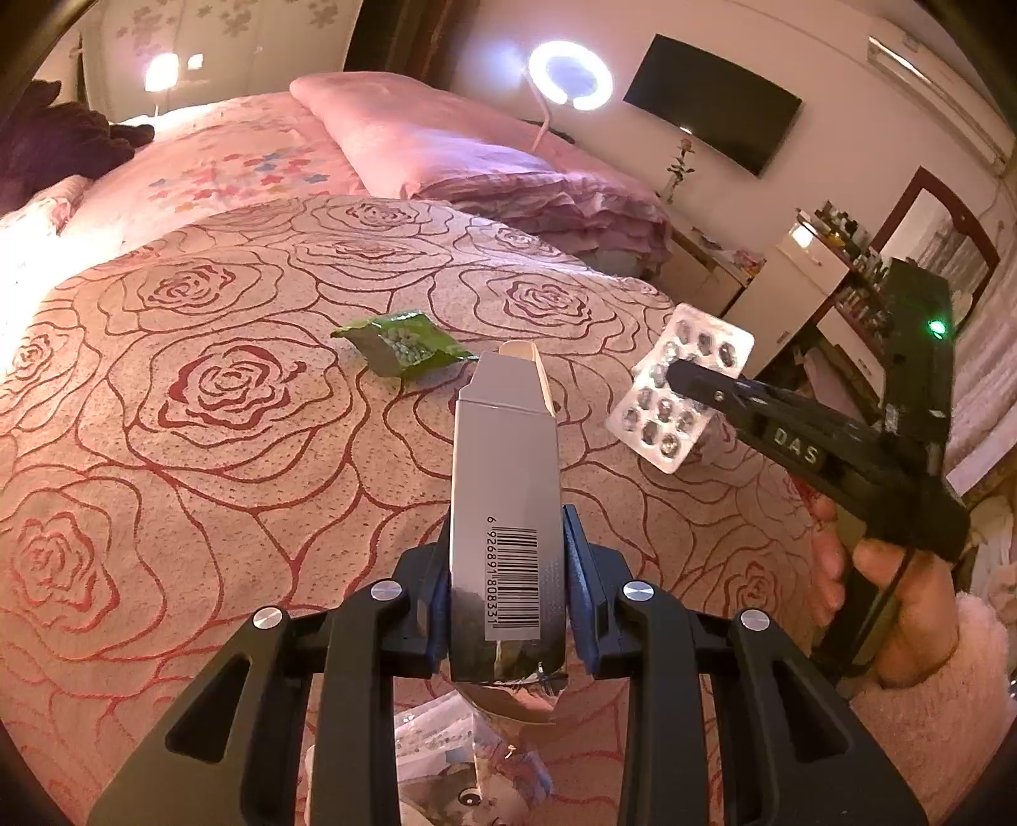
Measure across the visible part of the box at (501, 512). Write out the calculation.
Real size ≈ 3.0 cm
Edges: (450, 512), (563, 513)
Size in the image = √((563 − 450)² + (513 − 512)²) = 113 px
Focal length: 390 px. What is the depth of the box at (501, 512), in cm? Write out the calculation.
Distance = focal length × real size ÷ size in the image = 390 × 3.0 ÷ 113 = 10.4 cm
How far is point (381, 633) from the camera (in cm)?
6.7
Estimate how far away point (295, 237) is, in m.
0.264
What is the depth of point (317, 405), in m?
0.171
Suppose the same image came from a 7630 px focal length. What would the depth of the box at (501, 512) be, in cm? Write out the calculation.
Distance = focal length × real size ÷ size in the image = 7630 × 3.0 ÷ 113 = 202.6 cm
